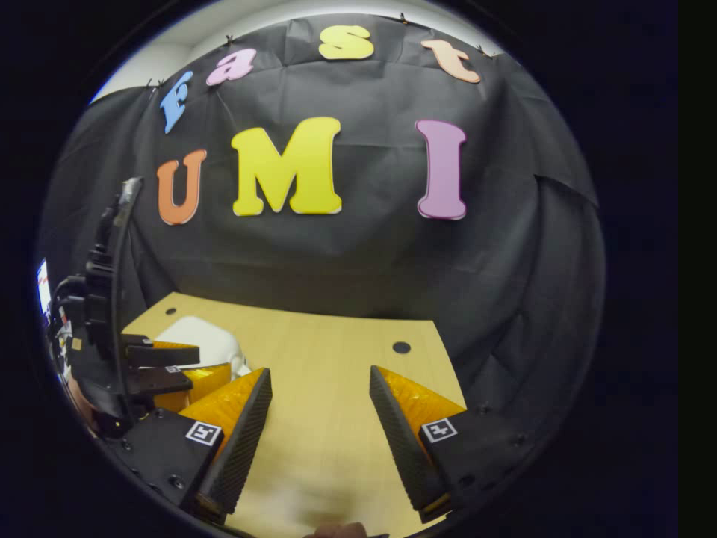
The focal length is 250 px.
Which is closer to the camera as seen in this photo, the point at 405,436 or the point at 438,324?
the point at 405,436

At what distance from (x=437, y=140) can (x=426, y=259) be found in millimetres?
430

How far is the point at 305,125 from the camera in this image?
2.081 ft

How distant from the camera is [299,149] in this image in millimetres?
662

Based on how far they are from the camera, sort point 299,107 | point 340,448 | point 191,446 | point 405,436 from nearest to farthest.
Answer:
point 191,446 → point 405,436 → point 340,448 → point 299,107

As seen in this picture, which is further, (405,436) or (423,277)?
(423,277)

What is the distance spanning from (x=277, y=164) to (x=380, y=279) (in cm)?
52.5

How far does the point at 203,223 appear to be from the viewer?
752mm

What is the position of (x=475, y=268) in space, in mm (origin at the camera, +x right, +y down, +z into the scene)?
(406, -11, 783)

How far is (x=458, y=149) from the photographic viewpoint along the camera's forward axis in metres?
0.641

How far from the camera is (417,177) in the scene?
2.185ft

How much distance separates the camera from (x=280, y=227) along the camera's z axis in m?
0.740

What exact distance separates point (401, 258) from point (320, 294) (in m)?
0.298

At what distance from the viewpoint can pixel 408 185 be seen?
2.210 ft

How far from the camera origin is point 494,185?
696 millimetres

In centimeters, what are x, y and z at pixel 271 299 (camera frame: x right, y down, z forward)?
(-30.7, 11.9, 82.9)

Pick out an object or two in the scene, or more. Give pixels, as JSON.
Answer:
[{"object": "suitcase", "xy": [200, 339]}]

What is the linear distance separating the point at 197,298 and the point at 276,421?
720 mm
